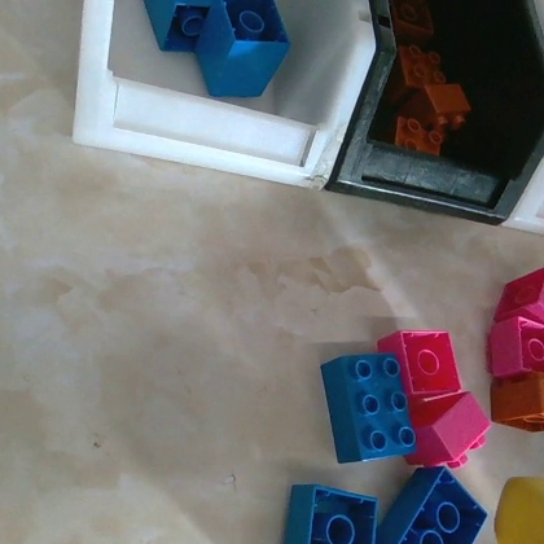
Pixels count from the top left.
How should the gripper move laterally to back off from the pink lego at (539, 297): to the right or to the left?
Left
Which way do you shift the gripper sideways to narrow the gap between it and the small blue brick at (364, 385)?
Right
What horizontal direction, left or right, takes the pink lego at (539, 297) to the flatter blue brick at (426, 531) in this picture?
Left
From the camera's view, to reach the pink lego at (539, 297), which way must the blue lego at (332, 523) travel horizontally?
Right
